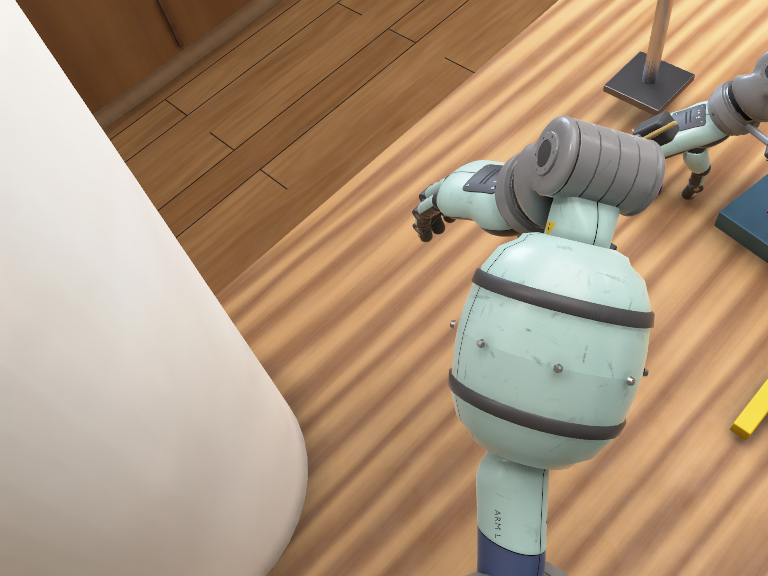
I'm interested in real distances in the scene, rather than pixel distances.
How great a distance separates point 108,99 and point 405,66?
3.152 ft

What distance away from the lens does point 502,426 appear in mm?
422

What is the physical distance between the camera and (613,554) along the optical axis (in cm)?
72.9

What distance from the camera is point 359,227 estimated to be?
1012 millimetres

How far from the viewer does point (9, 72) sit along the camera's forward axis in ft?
1.11

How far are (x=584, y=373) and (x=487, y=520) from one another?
12.6cm

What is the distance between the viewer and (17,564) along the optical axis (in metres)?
0.49

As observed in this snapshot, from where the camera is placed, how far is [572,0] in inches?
47.47

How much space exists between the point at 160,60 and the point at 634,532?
6.949 ft

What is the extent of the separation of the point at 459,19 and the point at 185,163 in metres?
1.03

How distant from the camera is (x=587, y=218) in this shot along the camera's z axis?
1.419 ft

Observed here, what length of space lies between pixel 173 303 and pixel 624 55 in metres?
0.90

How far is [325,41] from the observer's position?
241.8 centimetres

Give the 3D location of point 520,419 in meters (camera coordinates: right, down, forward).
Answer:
(0.080, 0.077, 0.413)

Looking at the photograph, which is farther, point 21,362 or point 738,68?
point 738,68

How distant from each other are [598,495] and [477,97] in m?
0.64

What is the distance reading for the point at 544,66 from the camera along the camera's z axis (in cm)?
113.0

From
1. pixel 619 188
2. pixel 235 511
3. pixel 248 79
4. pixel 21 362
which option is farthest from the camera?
pixel 248 79

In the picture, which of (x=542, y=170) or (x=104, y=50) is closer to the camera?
(x=542, y=170)

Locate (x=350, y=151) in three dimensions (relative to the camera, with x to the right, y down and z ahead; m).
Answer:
(-0.101, -0.412, 2.121)

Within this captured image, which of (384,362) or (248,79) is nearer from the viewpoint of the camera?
(384,362)

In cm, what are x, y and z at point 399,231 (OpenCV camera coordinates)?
(2.2, -8.0, 99.7)

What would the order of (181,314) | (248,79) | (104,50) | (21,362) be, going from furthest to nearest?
(248,79), (104,50), (181,314), (21,362)
